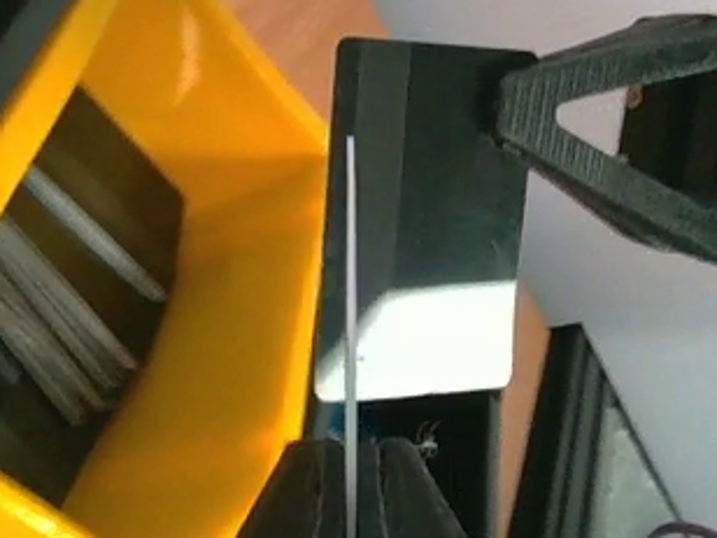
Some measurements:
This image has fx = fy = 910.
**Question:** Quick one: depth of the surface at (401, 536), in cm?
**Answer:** 7.4

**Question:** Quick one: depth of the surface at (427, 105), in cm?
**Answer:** 21.2

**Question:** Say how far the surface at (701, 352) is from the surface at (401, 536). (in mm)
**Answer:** 700

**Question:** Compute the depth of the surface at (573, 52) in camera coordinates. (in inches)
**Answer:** 8.8

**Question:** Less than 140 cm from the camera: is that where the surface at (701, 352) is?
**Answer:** yep

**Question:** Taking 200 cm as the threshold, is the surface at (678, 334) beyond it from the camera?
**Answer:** nope

